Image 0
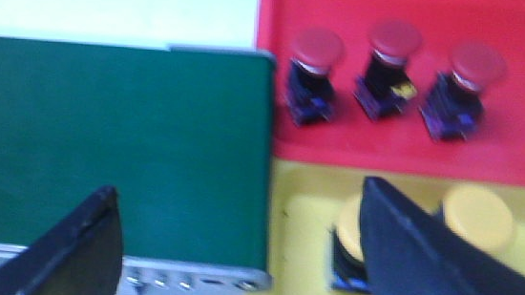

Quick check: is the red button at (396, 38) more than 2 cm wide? yep
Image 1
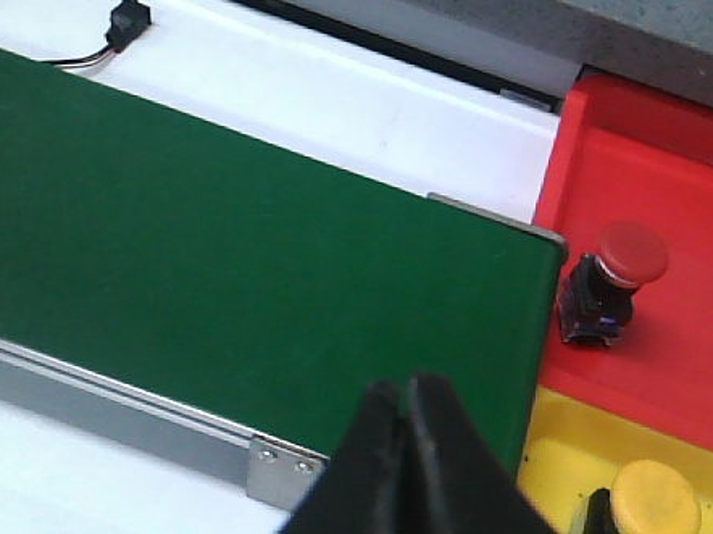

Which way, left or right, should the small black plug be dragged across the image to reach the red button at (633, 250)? right
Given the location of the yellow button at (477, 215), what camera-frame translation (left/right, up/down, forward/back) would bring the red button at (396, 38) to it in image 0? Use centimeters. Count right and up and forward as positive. (1.9, -10.6, -7.5)
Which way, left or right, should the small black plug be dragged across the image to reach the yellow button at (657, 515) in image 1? right
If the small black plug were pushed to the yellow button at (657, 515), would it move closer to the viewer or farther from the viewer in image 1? closer
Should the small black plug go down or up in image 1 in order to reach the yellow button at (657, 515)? down
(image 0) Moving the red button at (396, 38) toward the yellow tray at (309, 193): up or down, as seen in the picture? down
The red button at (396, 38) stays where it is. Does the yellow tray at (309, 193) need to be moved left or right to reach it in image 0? right
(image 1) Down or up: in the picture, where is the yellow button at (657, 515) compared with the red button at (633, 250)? down
